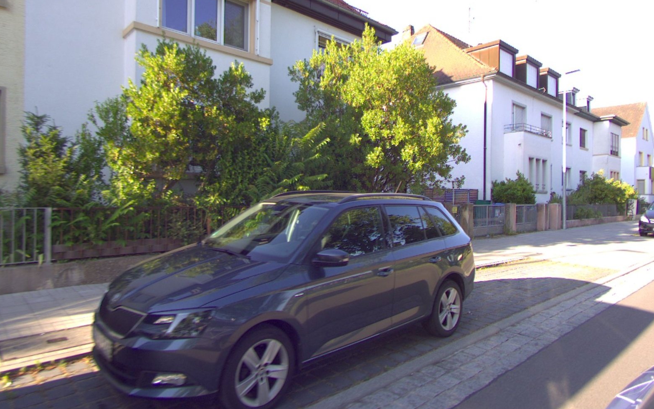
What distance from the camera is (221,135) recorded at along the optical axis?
732 centimetres

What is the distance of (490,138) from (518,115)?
12.1 feet

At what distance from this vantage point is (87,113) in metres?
8.40

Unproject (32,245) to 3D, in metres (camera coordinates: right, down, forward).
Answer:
(-4.19, 0.56, 5.63)

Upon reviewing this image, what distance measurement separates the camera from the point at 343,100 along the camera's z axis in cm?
967

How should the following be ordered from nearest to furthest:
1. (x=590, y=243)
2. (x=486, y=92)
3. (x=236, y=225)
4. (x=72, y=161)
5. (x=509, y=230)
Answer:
1. (x=236, y=225)
2. (x=72, y=161)
3. (x=590, y=243)
4. (x=509, y=230)
5. (x=486, y=92)

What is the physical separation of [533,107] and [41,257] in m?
26.0

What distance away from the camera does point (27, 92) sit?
7.63 metres

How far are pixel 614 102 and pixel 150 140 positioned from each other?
5692cm

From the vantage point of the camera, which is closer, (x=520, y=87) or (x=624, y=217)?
(x=520, y=87)

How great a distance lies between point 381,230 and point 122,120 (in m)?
6.00

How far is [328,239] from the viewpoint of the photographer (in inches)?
181

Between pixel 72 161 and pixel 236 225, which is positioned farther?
pixel 72 161

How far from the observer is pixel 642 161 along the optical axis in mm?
45146

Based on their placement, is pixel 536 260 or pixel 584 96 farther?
pixel 584 96

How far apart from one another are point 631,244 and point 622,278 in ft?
22.2

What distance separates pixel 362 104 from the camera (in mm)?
9978

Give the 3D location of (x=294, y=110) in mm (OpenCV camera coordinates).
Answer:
(-988, -2732, 12383)

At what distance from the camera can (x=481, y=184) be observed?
2216cm

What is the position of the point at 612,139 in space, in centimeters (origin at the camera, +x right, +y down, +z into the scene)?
(2169, -482, 3323)

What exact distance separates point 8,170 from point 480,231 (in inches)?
535

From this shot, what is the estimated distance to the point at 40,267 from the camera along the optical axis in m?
5.43

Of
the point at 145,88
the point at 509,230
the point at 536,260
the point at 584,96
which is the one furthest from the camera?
the point at 584,96
